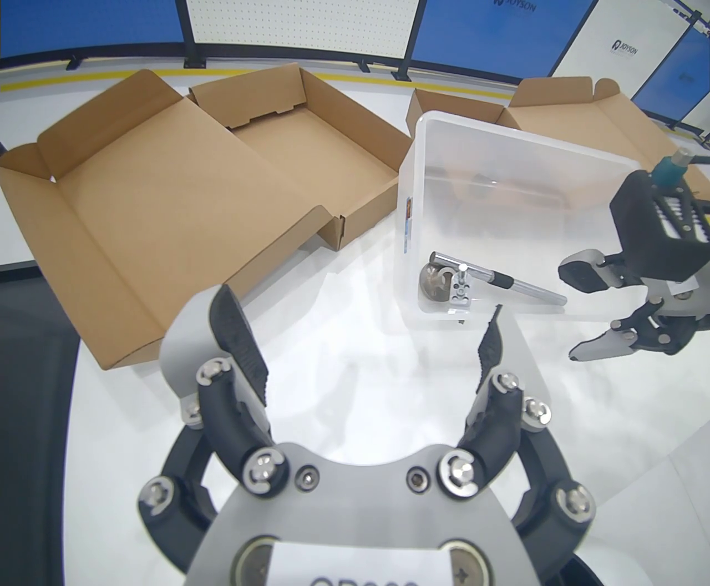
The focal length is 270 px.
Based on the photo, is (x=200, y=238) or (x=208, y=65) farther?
(x=208, y=65)

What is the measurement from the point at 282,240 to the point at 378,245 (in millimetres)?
148

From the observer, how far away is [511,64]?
186.3cm

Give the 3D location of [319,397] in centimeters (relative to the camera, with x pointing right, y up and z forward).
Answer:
(-3.1, -10.4, 27.0)

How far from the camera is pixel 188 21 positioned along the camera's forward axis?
4.092ft

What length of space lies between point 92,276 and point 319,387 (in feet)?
0.81

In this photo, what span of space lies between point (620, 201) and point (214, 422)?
25.2 cm

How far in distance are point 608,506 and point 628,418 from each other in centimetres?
11.9

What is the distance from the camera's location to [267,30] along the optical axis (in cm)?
137.5

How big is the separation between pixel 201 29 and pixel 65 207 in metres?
1.72

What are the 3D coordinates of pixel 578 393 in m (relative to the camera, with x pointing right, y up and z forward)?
(0.291, -0.125, 0.320)

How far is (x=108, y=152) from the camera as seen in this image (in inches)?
12.58

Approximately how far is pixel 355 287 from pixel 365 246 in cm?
6.9

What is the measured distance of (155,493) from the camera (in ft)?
0.21

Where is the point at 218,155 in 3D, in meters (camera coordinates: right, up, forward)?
(-0.161, 0.172, 0.318)

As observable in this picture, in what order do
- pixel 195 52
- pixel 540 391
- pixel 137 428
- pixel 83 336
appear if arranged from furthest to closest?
1. pixel 195 52
2. pixel 137 428
3. pixel 83 336
4. pixel 540 391

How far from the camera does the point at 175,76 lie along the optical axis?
1.29 metres

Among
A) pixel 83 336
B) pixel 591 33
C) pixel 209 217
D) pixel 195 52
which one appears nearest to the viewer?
pixel 83 336

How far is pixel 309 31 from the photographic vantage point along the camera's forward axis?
1.43 m

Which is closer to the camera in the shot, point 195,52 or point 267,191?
point 267,191

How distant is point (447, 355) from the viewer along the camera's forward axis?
1.039 ft

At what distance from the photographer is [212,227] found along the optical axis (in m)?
0.28

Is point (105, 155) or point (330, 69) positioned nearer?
point (105, 155)
